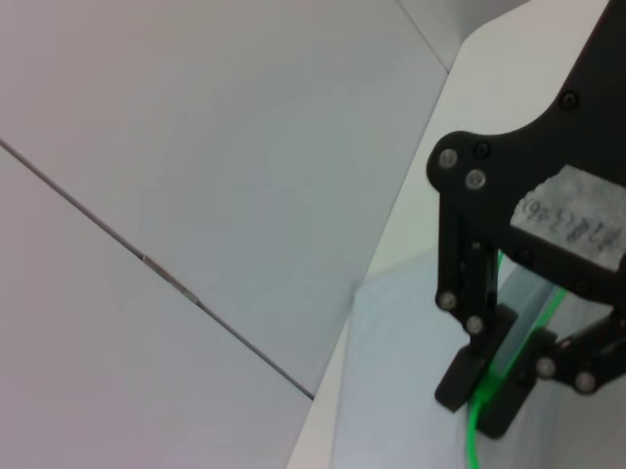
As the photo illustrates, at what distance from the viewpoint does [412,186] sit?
0.538 m

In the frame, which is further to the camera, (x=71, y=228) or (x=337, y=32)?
(x=337, y=32)

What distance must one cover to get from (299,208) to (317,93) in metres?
0.106

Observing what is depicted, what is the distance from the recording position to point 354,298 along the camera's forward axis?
486mm

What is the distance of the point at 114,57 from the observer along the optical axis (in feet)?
1.227

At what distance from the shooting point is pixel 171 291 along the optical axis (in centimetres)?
37.6

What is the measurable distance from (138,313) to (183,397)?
6.0cm

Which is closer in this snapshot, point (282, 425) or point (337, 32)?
point (282, 425)

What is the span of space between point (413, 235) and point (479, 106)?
0.154 meters

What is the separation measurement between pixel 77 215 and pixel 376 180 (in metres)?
0.273

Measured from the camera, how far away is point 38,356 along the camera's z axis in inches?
12.54

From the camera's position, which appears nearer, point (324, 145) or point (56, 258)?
point (56, 258)

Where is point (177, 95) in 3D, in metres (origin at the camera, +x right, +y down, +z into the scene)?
(-0.086, -0.095, 0.402)

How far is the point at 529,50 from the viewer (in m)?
0.557

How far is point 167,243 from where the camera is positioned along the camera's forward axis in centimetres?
38.0

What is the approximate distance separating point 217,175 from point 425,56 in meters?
0.318

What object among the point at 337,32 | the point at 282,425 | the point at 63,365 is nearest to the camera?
the point at 63,365

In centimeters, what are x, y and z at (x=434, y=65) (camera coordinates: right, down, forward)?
(13.6, -18.2, 63.5)

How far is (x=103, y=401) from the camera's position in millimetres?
338

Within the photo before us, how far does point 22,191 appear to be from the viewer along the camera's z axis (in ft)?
1.069

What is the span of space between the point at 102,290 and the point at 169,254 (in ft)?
0.162

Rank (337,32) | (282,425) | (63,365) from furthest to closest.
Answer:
(337,32)
(282,425)
(63,365)

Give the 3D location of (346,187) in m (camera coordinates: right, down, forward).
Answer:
(0.034, -0.043, 0.504)
